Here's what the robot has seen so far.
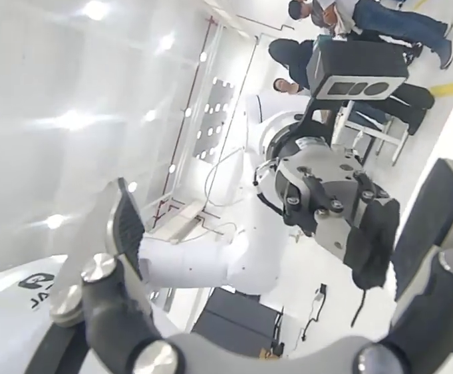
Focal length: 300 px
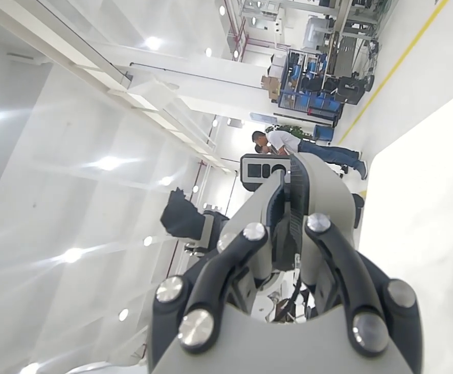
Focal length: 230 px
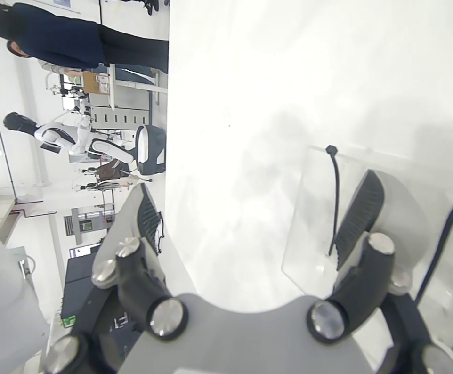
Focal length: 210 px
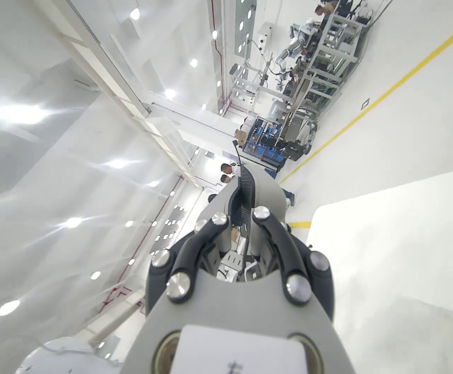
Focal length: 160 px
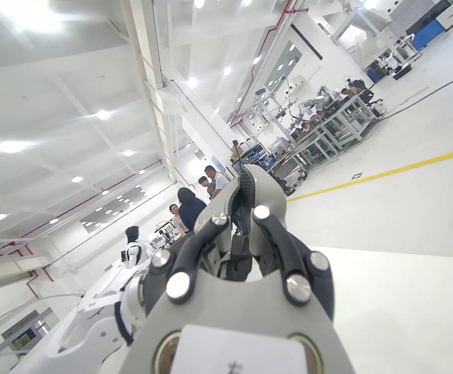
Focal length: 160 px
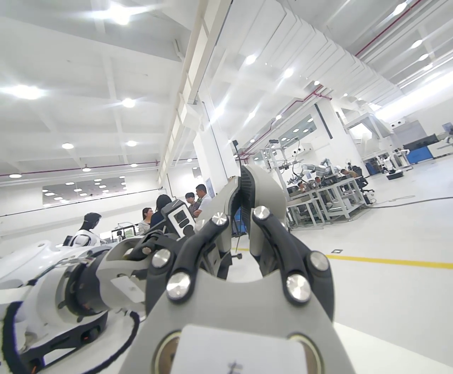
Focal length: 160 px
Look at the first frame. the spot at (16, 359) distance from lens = 0.35m
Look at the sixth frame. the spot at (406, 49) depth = 4.38m
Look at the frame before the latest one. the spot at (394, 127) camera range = 2.62m
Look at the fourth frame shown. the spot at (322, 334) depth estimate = 0.05m
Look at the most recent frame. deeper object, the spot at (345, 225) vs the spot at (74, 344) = the spot at (345, 225)
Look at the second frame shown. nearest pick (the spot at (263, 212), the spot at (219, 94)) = the spot at (263, 212)
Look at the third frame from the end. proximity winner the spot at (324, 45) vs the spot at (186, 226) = the spot at (324, 45)
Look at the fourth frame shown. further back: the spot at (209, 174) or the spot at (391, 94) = the spot at (209, 174)
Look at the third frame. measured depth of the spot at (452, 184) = 0.09m
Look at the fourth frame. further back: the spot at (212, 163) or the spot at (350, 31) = the spot at (212, 163)
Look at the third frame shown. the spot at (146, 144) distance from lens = 2.89m
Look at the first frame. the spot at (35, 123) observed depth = 4.61m
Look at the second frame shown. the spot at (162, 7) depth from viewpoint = 3.97m
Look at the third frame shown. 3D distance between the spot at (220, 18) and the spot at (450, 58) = 0.26m
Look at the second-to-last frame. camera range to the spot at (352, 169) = 2.44m
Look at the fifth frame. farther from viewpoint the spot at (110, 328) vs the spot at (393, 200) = the spot at (393, 200)
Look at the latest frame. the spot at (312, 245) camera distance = 2.63m
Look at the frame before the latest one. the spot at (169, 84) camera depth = 3.34m
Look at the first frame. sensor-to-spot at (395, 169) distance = 2.66m
